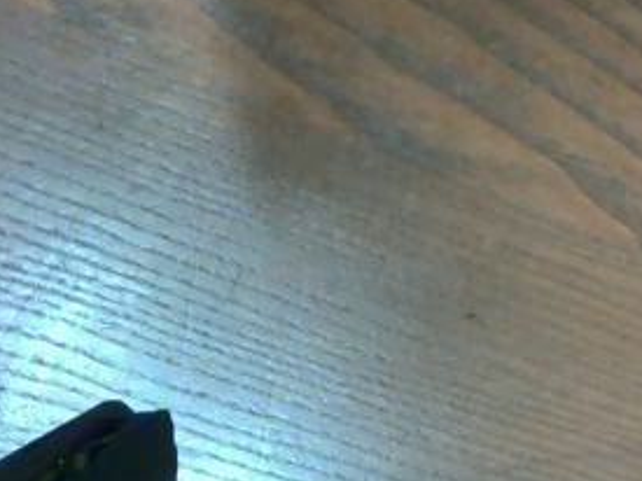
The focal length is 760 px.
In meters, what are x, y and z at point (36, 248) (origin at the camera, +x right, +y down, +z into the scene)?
(-0.066, 0.001, 0.197)

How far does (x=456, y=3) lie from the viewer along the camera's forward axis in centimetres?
18.9

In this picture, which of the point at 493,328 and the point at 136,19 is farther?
the point at 493,328

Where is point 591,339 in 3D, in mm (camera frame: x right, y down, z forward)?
(78, 29, 211)

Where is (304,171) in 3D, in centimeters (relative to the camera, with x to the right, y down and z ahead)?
(-0.3, -1.8, 19.6)

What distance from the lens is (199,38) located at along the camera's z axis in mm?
188

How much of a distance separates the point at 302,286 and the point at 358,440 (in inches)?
1.82

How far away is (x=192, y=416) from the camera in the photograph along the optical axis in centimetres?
20.8

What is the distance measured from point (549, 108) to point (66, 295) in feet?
0.426

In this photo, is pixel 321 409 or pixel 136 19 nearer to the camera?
pixel 136 19

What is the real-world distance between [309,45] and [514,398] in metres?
0.112

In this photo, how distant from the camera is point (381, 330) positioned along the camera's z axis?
0.678 feet

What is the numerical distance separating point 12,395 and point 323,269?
0.079m

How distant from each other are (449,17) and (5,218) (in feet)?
0.383

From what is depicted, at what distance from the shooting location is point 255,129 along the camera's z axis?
0.194 m

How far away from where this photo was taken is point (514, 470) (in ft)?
0.716

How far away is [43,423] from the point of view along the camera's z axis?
0.207m

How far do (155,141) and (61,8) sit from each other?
0.036 metres

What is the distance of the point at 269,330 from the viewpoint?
0.205m

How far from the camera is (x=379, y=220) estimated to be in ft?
0.657
